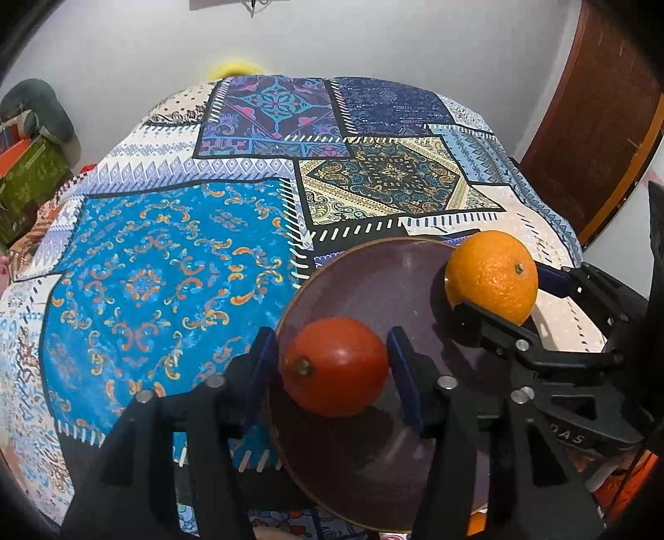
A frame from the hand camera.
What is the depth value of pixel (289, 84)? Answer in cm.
Roughly 36.3 centimeters

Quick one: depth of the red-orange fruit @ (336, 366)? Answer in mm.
Roughly 91 millimeters

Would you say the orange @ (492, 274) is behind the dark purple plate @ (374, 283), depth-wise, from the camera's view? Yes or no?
No

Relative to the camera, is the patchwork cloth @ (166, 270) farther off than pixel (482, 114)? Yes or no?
No

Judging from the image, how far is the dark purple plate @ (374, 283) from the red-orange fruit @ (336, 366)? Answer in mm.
Roughly 82 millimeters

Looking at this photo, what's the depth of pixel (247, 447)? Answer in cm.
Roughly 10.7 centimeters

